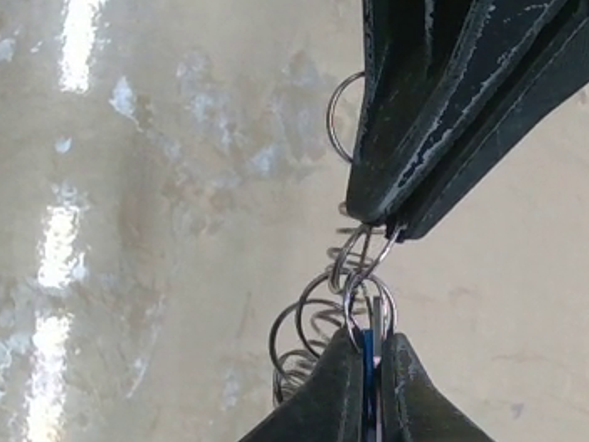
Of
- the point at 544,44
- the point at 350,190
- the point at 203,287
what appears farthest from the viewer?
the point at 203,287

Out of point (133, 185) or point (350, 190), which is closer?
point (350, 190)

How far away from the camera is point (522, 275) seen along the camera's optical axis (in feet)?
1.997

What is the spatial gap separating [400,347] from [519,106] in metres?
0.051

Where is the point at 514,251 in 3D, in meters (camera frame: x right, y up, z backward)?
(0.208, -0.029, -0.603)

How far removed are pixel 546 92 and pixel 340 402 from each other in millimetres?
66

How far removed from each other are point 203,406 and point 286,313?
0.085m

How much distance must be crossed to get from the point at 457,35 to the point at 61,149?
34.4cm

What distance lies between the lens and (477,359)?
1.887 feet

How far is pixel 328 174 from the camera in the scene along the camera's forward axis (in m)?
0.506

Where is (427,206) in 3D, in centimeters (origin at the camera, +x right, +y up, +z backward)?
(2.8, 0.3, -13.5)

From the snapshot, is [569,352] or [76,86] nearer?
[76,86]

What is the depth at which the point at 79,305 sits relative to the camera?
41.5cm

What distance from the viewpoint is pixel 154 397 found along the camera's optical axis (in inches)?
17.09

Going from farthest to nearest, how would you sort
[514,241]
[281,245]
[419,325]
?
[514,241] → [419,325] → [281,245]

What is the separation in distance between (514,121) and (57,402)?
1.188 ft

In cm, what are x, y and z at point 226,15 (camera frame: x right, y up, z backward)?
(-4.5, 14.0, -47.1)

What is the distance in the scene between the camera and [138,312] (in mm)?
432

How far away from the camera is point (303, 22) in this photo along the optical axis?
1.643 ft

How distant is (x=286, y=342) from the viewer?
48.3 centimetres

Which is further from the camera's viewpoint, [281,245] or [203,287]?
[281,245]

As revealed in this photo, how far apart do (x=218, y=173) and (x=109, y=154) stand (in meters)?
0.072

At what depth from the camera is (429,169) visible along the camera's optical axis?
0.426 feet
